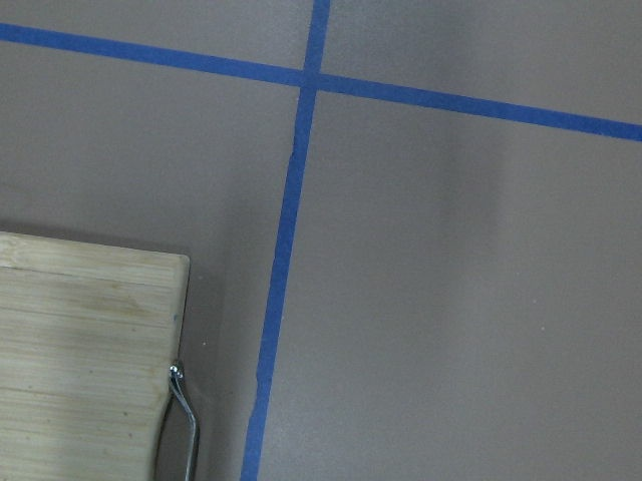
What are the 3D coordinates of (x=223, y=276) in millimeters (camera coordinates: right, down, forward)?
(-61, 23, 284)

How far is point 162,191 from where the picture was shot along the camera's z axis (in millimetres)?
282

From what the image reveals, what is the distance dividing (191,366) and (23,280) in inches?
4.17

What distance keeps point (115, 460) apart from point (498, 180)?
28.1 cm

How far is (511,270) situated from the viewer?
11.51 inches

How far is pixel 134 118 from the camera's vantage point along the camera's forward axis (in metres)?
0.282

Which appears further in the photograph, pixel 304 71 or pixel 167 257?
pixel 304 71

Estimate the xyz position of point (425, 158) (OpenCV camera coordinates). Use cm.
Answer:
(6.5, -5.0, 29.0)

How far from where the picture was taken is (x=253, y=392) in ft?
0.931

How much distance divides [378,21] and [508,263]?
0.172 metres

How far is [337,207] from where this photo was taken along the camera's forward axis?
0.288 meters

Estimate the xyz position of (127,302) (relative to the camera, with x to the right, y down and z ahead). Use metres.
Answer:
(-0.110, 0.036, 0.263)

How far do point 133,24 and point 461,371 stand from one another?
0.967 ft

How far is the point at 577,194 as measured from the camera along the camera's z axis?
295mm

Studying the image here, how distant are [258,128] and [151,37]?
3.35 inches

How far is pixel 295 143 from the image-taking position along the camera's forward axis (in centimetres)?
28.7

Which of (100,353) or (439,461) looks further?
(439,461)

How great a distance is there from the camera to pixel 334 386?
0.940 feet

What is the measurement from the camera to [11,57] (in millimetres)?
279

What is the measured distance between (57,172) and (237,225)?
112mm

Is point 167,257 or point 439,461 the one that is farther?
point 439,461
